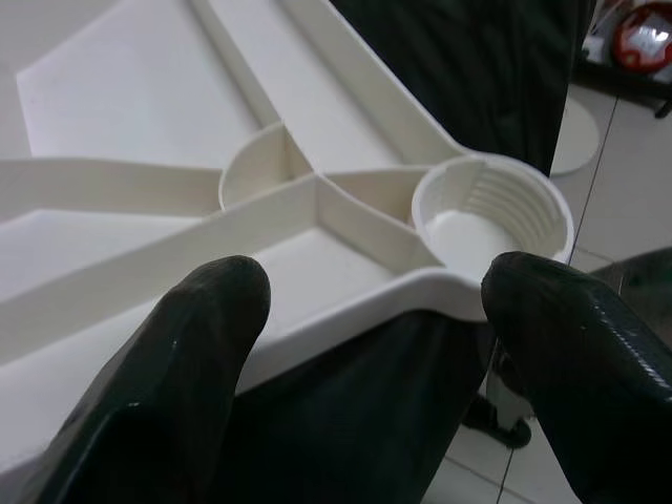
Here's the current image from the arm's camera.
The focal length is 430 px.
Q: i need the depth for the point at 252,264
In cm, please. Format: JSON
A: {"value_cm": 9.9}
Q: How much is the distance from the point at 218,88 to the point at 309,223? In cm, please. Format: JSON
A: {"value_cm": 10.2}
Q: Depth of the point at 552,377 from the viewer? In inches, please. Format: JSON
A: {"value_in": 2.9}
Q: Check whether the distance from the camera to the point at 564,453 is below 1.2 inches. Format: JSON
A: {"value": false}
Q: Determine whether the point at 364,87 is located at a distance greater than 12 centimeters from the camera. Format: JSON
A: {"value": true}
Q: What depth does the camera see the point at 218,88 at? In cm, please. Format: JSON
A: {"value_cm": 23.4}
